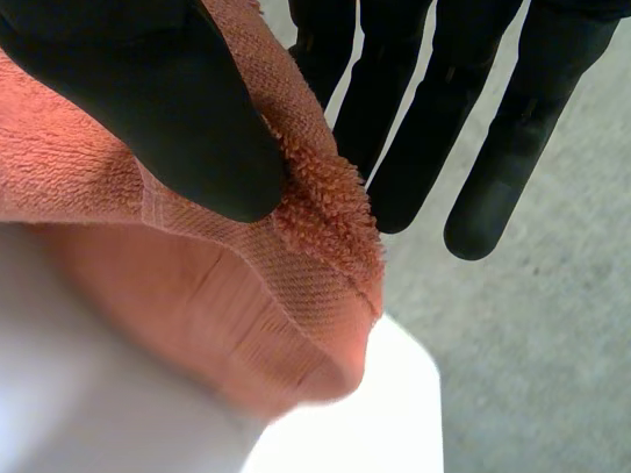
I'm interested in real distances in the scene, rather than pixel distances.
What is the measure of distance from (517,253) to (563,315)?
120 millimetres

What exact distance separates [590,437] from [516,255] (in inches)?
13.43

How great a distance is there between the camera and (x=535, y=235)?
645 millimetres

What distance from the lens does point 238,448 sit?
0.346 metres

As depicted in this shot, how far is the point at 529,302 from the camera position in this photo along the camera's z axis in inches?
26.57

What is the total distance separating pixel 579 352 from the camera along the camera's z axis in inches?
26.78

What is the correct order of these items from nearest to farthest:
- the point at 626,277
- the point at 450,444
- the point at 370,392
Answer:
the point at 370,392 < the point at 626,277 < the point at 450,444

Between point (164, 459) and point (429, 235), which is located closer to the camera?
point (164, 459)

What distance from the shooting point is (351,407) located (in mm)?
475

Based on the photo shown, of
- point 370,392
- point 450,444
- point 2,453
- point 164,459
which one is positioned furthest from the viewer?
point 450,444

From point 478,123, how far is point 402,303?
29.3 cm

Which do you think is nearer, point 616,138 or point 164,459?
point 164,459

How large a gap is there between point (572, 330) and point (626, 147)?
27.5 centimetres

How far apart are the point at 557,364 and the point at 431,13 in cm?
54.9

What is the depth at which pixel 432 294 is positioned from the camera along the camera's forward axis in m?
0.706

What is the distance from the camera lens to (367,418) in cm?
48.0

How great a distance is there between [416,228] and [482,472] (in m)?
0.462

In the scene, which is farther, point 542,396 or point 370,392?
point 542,396

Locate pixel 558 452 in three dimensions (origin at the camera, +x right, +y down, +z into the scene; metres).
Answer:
(0.405, 0.361, 0.737)

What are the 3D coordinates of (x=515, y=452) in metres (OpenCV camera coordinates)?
(0.340, 0.368, 0.755)

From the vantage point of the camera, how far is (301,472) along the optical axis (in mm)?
368

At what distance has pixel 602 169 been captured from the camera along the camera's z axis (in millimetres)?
599

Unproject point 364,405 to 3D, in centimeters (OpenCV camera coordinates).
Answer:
(5.3, 18.4, 49.4)
